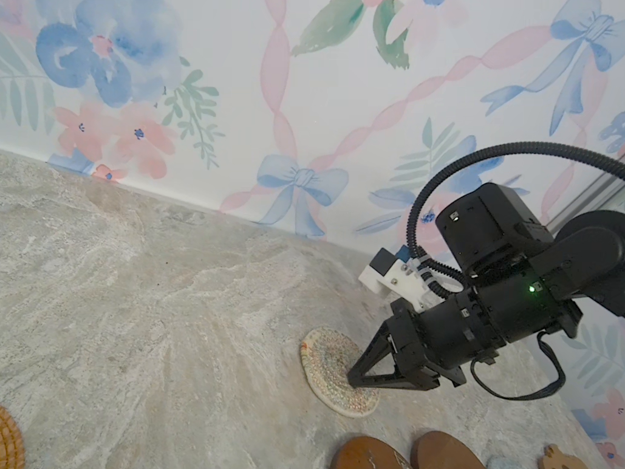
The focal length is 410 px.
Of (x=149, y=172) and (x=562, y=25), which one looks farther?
(x=562, y=25)

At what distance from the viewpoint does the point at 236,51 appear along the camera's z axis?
0.479 m

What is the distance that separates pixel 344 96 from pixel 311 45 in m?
0.081

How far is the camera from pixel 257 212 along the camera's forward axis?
629mm

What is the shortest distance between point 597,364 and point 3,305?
867mm

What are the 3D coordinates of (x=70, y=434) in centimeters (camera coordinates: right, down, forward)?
(-17.8, 13.8, 26.6)

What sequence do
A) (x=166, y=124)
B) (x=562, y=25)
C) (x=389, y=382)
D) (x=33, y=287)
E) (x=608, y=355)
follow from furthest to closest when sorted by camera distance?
(x=608, y=355) > (x=562, y=25) > (x=166, y=124) > (x=389, y=382) > (x=33, y=287)

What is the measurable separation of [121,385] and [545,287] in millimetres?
356

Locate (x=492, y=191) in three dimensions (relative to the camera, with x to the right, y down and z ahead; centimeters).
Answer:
(15.8, -3.4, 41.1)

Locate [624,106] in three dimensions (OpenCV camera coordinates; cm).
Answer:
(45.4, -17.4, 72.0)

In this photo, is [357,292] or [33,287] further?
[357,292]

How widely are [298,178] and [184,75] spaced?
214mm

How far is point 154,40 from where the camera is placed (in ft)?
1.452

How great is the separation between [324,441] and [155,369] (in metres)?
0.178

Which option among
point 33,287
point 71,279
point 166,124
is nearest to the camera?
point 33,287

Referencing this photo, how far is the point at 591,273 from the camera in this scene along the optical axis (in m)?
0.336

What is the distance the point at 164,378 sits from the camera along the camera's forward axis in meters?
0.341

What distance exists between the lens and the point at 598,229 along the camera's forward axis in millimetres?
341

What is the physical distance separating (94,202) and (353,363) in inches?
14.00

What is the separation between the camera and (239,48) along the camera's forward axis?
479mm

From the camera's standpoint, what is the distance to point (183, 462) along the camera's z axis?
0.300 meters

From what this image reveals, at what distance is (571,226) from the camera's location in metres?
0.361

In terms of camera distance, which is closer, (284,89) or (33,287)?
(33,287)
